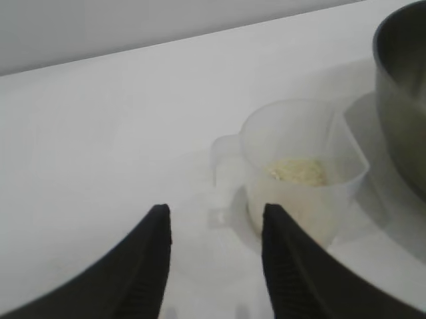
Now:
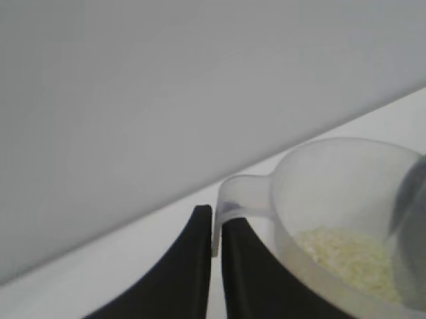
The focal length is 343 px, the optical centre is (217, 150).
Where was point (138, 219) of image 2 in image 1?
[128, 50]
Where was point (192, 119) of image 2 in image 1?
out of view
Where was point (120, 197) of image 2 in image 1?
[114, 20]
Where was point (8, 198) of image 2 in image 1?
out of view
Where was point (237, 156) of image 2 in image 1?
[234, 10]
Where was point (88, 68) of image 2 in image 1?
out of view
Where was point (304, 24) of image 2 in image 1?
out of view
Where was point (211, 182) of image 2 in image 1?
[203, 32]
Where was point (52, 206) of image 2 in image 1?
[46, 9]
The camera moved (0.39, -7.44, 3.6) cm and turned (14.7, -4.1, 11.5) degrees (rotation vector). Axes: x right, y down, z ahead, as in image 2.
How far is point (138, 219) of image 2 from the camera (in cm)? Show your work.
Match in image 1: (128, 50)
Lens distortion: small
With the camera's turn undone = (128, 50) rotated by (-14.7, 4.1, -11.5) degrees = (148, 157)
Disparity in y = 157 − 219 = -62 px
Pixels from centre = 157 − 150 = 7 px
Depth = (focal length × move down − pixels from centre × move ahead) ÷ disparity = (343 × (-7.44) − 7 × 3.6) ÷ (-62) = (-2551.92 − 25.2) ÷ (-62) = -2577.12 ÷ (-62) = 41.6 cm
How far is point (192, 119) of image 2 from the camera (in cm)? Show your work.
Match in image 1: out of view, so can't triangulate
Estimated depth ≈ 39.0 cm
